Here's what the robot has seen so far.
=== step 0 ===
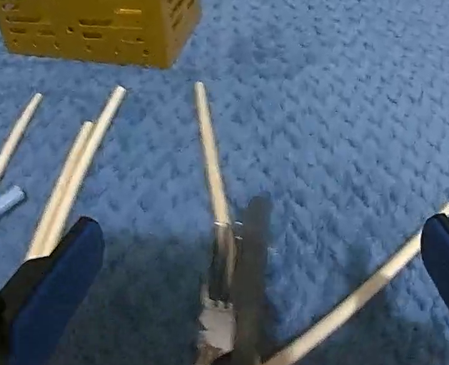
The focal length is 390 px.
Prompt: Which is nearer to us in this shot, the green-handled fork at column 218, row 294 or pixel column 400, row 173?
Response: The green-handled fork at column 218, row 294 is closer to the camera.

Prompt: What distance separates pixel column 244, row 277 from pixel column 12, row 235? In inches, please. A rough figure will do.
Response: The distance is about 5 in.

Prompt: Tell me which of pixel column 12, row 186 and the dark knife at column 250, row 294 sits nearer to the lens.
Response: Going with the dark knife at column 250, row 294.

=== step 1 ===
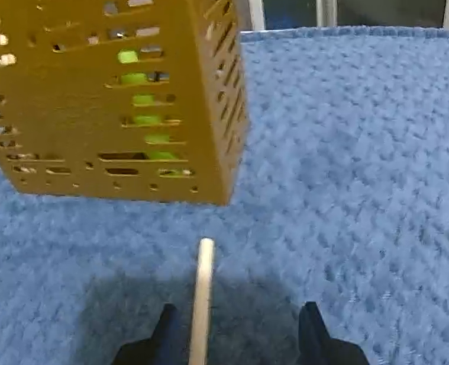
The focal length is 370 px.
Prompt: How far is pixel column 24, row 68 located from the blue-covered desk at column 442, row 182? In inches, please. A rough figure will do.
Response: I get 9 in.

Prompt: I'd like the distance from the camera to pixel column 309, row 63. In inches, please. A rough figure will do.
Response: Looks like 11 in.

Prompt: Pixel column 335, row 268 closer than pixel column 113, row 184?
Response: Yes

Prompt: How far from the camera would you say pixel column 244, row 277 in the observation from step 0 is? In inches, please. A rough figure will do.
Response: Roughly 6 in.

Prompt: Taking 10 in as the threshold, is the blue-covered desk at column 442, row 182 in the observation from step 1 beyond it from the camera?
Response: No

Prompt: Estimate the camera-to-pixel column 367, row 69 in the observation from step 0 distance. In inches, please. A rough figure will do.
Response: 9 in.

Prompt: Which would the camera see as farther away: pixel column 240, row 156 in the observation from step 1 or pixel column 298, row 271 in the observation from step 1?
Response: Pixel column 240, row 156 in the observation from step 1 lies farther out.

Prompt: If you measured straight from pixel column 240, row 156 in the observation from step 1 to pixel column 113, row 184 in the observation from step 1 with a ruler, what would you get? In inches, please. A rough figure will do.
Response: 3 in or so.

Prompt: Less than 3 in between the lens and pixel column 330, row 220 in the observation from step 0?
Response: No

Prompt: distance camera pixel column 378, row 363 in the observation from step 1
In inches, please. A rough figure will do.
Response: Close to 5 in.

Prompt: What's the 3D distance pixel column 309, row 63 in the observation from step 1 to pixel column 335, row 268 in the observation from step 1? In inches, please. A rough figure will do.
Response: I'd say 7 in.

